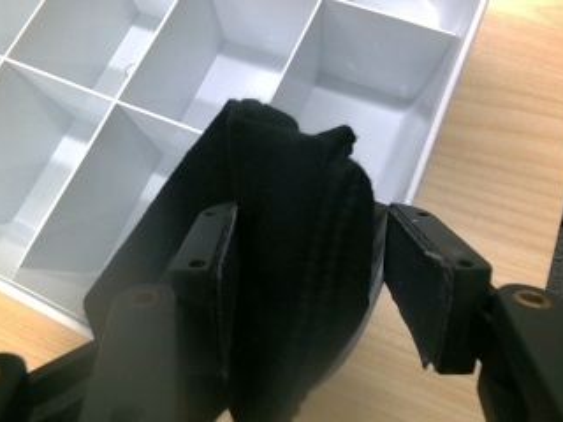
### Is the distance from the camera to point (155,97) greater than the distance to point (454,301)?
Yes.

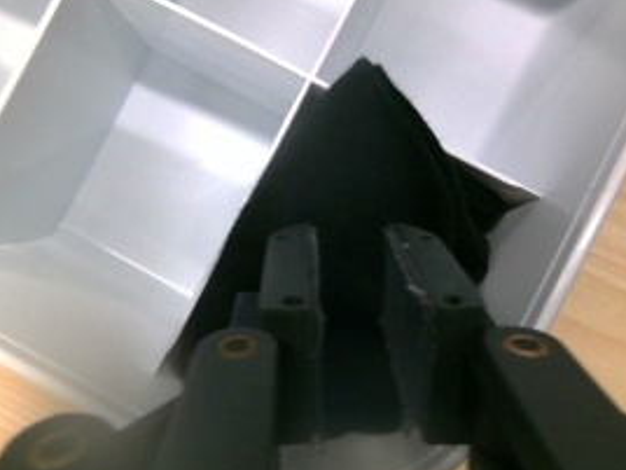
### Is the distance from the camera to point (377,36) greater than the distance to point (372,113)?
Yes.

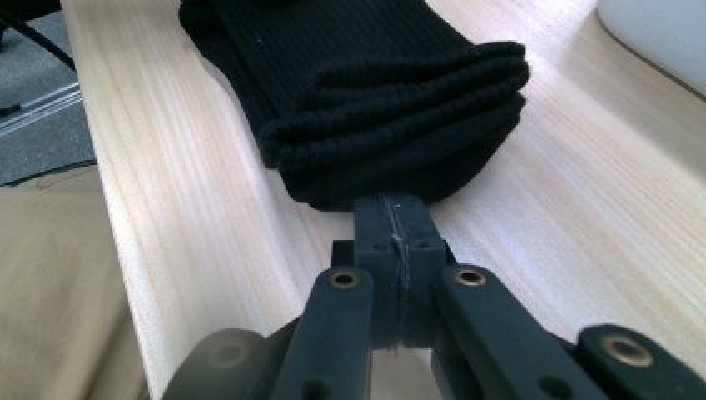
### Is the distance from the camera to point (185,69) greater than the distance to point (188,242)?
Yes.

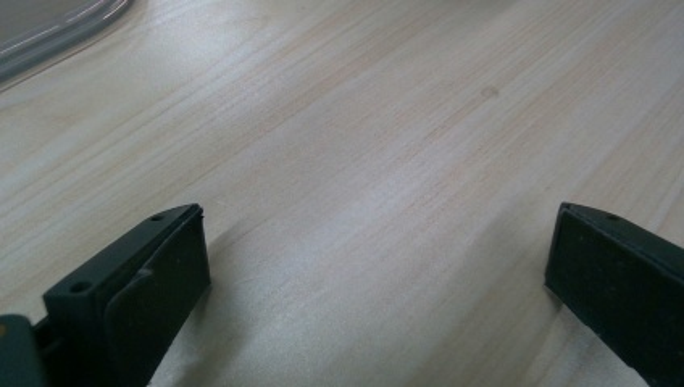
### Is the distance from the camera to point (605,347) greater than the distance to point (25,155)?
No.

